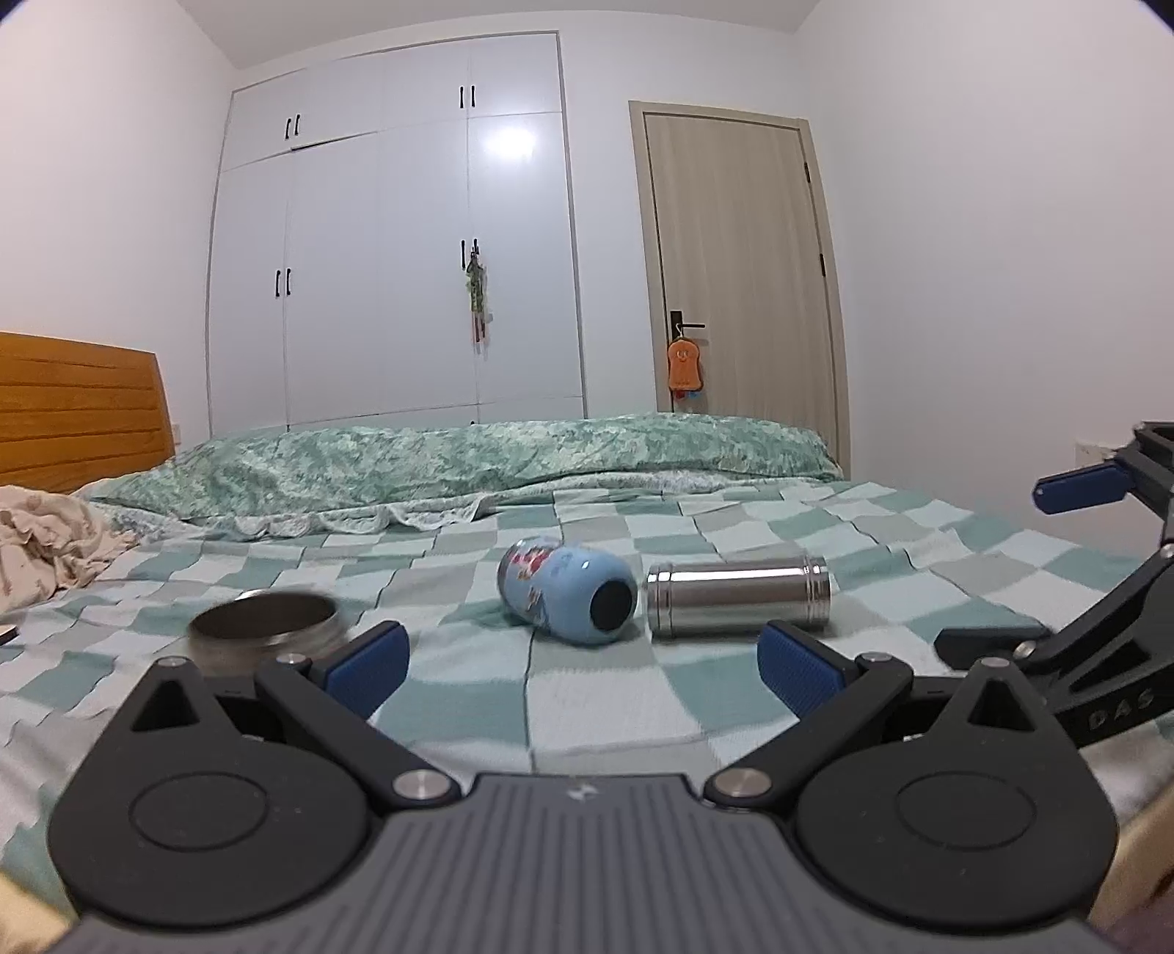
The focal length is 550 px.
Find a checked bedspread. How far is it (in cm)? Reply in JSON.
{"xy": [624, 705], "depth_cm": 33.4}
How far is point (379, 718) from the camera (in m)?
0.323
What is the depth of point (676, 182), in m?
2.166
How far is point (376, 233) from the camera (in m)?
2.080
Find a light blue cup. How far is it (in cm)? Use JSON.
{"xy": [569, 599], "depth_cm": 43.0}
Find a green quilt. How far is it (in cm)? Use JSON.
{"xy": [470, 456], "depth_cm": 110.7}
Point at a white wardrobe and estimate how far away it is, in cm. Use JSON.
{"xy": [397, 243], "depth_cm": 209.3}
